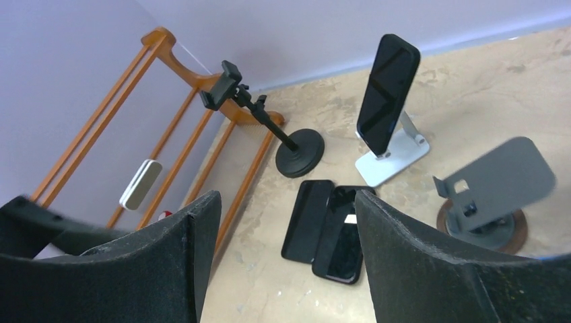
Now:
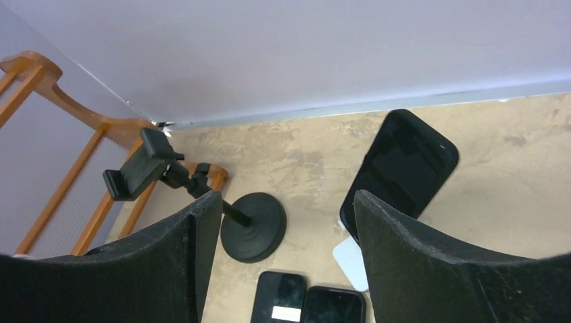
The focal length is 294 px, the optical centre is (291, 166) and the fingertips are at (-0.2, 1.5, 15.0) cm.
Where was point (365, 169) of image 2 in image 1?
[370, 84]
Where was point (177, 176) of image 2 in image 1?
[243, 98]
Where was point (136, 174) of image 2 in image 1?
[218, 92]
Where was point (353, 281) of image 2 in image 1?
[367, 181]
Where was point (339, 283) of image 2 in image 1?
[357, 183]
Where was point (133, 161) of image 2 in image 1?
[217, 84]
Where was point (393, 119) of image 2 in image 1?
[387, 43]
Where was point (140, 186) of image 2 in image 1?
[220, 100]
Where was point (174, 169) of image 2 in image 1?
[241, 93]
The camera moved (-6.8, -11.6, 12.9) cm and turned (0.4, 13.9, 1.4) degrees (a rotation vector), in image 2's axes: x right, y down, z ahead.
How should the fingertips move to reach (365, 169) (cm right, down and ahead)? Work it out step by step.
Match in image 1: (370, 84)
Lens distortion: small
Corrected for the turn = (370, 84) rotated by (-0.4, -13.9, -1.4) degrees = (295, 88)
Parallax in y = 88 − 169 = -81 px
Pixels from centre = 88 − 166 = -78 px
Depth = (focal length × move down − pixels from centre × move ahead) ÷ parallax = (294 × (-11.6) − (-78) × 12.9) ÷ (-81) = (-3410.4 − (-1006.2)) ÷ (-81) = -2404.2 ÷ (-81) = 29.7 cm
Right of the camera ≈ 7.6 cm
Down from the camera ≈ 0.4 cm
Offset = (right, down, depth) − fingertips = (7.6, 0.4, 29.7) − (-0.2, 1.5, 15.0) = (7.8, -1.1, 14.7) cm
If I closed now, would that point be between the fingertips? no
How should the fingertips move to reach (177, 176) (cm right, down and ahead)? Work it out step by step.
Match in image 1: (243, 98)
Lens distortion: small
Corrected for the turn = (243, 98) rotated by (-0.4, -13.9, -1.4) degrees = (164, 97)
Parallax in y = 97 − 176 = -79 px
Pixels from centre = 97 − 166 = -69 px
Depth = (focal length × move down − pixels from centre × move ahead) ÷ parallax = (294 × (-11.6) − (-69) × 12.9) ÷ (-79) = (-3410.4 − (-890.1)) ÷ (-79) = -2520.3 ÷ (-79) = 31.9 cm
Right of the camera = (x − centre x) × depth ÷ focal length = (177 − 291) × 31.9 ÷ 294 = -12.4 cm
Down from the camera = (y − centre y) × depth ÷ focal length = (176 − 166) × 31.9 ÷ 294 = 1.1 cm
Offset = (right, down, depth) − fingertips = (-12.4, 1.1, 31.9) − (-0.2, 1.5, 15.0) = (-12.2, -0.4, 16.9) cm
If I closed now, would that point be between the fingertips? no
